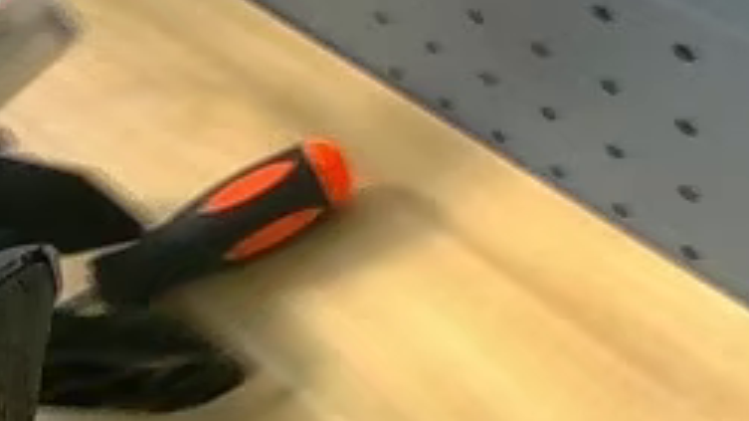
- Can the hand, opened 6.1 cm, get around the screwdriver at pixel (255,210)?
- yes
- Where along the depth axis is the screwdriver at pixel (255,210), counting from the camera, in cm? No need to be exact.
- approx. 36 cm
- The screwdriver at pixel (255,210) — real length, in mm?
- approx. 85 mm
